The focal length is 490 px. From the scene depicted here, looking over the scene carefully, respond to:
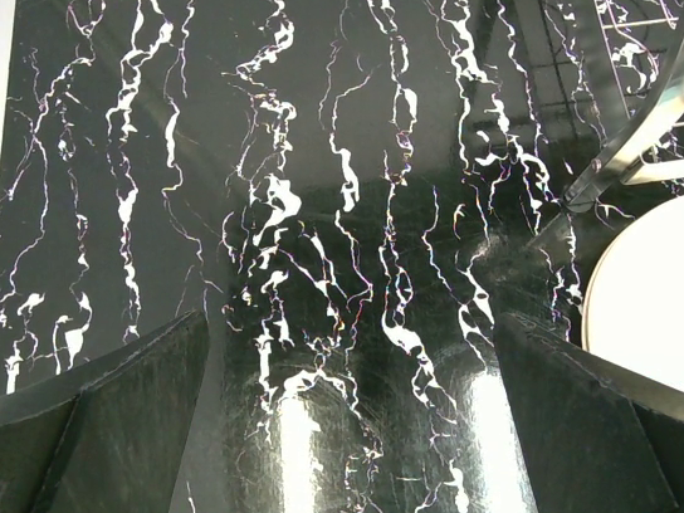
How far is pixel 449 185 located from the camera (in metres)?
0.373

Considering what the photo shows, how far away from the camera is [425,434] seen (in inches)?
12.93

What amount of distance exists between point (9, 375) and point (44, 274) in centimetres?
7.8

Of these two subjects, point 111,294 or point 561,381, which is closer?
point 561,381

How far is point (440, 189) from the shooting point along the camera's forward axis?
37.2cm

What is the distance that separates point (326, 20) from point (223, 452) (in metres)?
0.355

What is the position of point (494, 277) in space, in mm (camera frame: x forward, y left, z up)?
(351, -111, -15)

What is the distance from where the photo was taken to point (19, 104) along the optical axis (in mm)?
431

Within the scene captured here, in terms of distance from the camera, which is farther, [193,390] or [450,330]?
[450,330]

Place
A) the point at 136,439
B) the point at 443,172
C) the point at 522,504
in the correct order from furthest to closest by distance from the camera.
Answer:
the point at 443,172 → the point at 522,504 → the point at 136,439

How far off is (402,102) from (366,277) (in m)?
0.147

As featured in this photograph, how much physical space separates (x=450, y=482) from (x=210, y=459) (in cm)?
16.4

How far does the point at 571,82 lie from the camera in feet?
1.263

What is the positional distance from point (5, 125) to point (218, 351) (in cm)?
27.6

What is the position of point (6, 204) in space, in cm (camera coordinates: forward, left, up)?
(40.7, 27.3, 4.2)

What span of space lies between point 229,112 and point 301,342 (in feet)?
0.652

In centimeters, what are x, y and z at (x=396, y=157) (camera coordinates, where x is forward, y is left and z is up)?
(38.3, -4.3, 7.7)

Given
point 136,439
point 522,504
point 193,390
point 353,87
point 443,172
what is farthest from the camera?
point 353,87

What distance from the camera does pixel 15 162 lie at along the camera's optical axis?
0.416 meters

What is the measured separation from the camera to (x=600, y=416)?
8.6 centimetres

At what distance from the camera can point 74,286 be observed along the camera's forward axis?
38.2 centimetres

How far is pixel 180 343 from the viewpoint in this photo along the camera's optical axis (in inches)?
4.98

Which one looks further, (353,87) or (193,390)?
(353,87)
